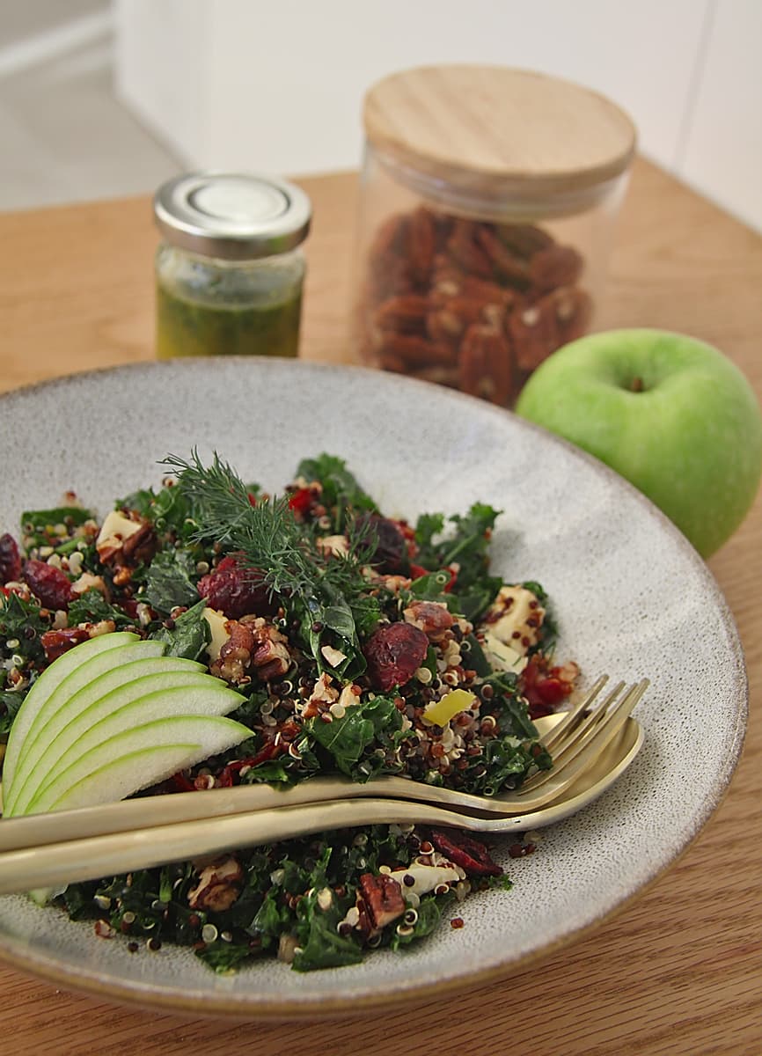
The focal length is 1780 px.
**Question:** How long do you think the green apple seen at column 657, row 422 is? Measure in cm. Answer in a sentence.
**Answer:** Judging from the image, the green apple seen at column 657, row 422 is about 7.8 centimetres long.

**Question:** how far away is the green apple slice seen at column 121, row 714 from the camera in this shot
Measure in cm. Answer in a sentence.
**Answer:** Relative to the camera, the green apple slice seen at column 121, row 714 sits at a depth of 45.4 centimetres.

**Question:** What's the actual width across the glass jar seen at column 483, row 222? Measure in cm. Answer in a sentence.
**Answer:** The glass jar seen at column 483, row 222 has a width of 9.0 centimetres.

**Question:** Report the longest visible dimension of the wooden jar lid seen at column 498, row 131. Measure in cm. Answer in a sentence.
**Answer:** The estimated length of the wooden jar lid seen at column 498, row 131 is 9.6 centimetres.

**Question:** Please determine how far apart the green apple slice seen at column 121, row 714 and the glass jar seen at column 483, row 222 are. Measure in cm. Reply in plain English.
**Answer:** Straight-line distance, the green apple slice seen at column 121, row 714 to the glass jar seen at column 483, row 222: 25.2 centimetres.

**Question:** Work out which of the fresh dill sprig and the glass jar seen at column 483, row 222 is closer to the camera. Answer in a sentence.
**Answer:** Weighing the fresh dill sprig against the glass jar seen at column 483, row 222 for camera distance, the nearer is the fresh dill sprig.

